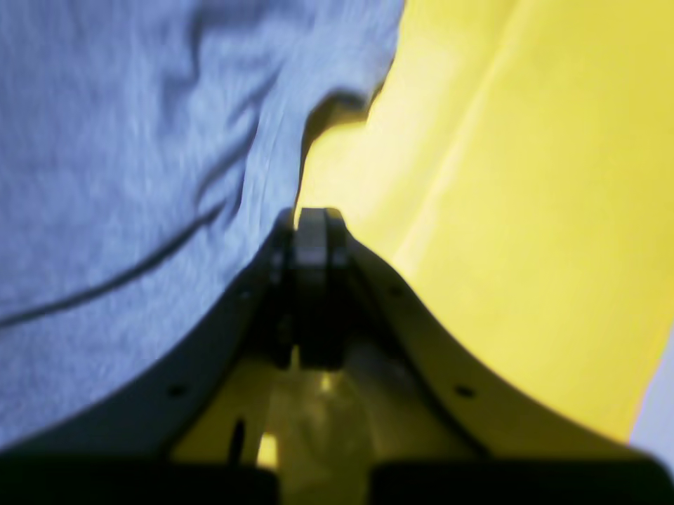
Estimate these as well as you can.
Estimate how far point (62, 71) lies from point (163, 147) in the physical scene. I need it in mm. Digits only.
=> 62
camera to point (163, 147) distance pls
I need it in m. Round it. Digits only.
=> 0.20
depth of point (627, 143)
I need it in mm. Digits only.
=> 275
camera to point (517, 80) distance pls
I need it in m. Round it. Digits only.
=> 0.25
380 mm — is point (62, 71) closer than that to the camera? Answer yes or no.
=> yes
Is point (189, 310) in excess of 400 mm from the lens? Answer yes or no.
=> no
